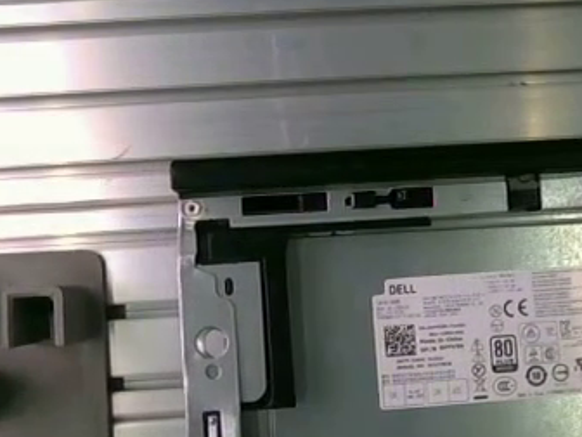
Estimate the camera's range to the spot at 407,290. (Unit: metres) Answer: 0.224 m
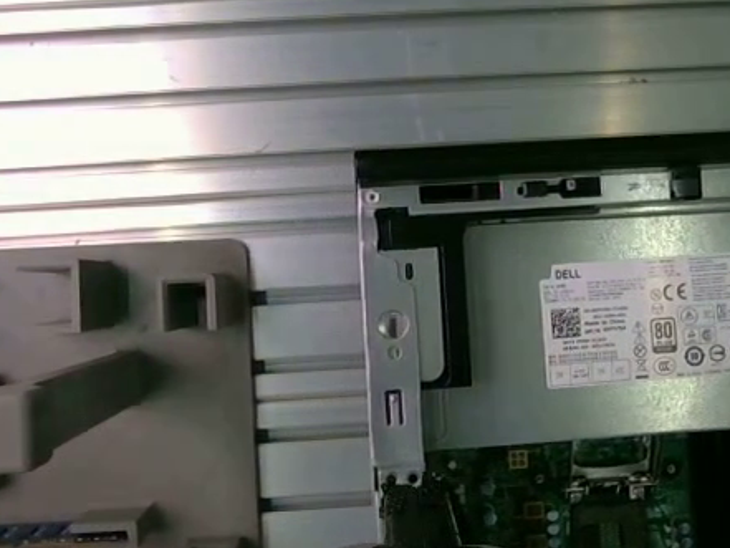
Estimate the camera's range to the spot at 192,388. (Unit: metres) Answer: 0.378 m
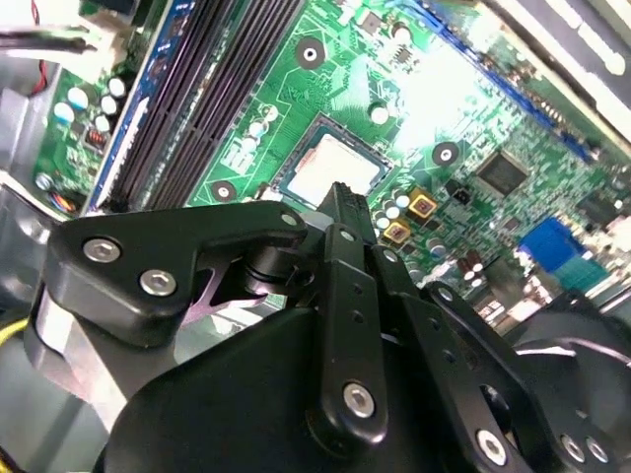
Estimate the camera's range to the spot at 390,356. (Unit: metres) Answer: 0.088 m
